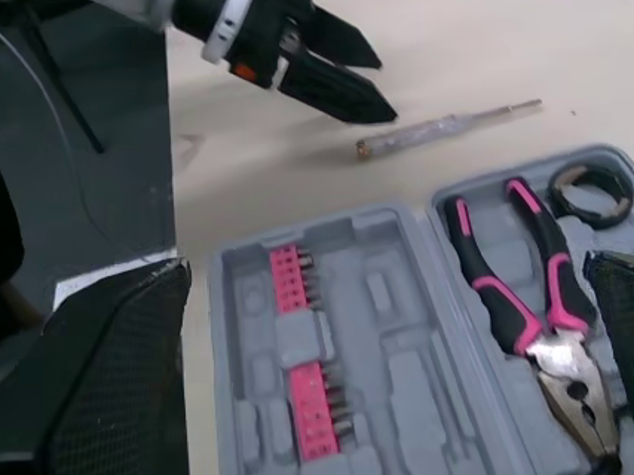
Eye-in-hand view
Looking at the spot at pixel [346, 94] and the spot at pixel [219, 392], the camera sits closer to the spot at pixel [219, 392].
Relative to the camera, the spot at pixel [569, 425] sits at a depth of 247 mm.
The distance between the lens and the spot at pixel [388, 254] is 329 mm.
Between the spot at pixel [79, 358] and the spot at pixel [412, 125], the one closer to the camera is the spot at pixel [79, 358].
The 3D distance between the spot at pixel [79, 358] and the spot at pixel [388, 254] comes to 274 mm.
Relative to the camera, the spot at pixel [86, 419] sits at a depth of 62 mm.
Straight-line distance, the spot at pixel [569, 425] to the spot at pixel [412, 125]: 231 mm.
